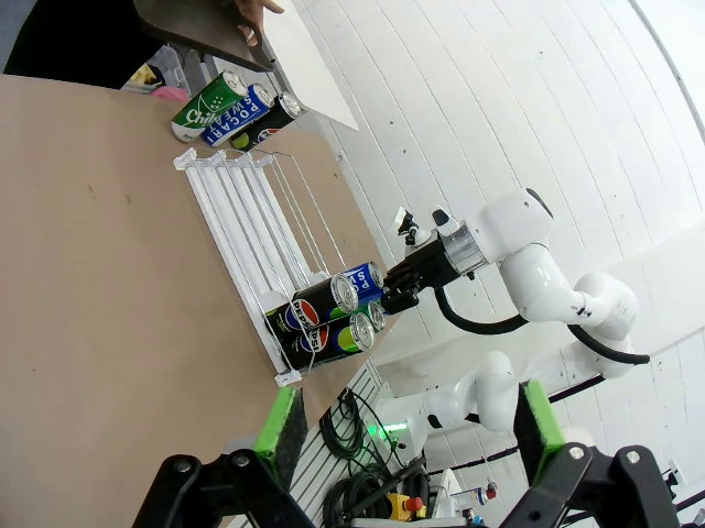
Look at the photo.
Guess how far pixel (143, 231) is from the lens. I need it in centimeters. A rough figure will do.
Depth: 45 cm.
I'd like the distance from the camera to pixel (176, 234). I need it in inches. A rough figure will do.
20 in or so.
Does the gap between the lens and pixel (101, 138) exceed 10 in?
yep
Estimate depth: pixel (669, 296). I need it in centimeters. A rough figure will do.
Its depth is about 166 cm.
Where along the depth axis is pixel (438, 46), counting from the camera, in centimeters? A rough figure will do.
I'd say 189 cm.
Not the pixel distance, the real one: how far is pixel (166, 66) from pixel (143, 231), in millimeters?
1998 mm or so.
